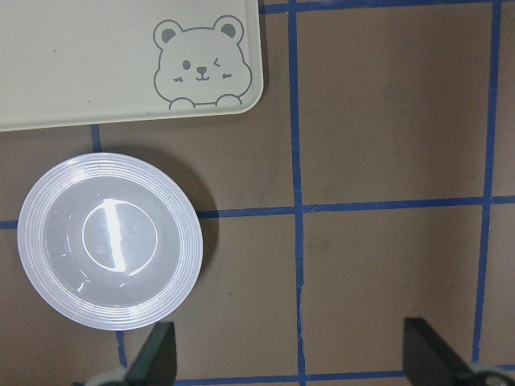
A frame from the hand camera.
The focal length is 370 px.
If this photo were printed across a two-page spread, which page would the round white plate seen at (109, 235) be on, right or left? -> left
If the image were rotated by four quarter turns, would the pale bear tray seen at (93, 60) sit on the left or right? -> left
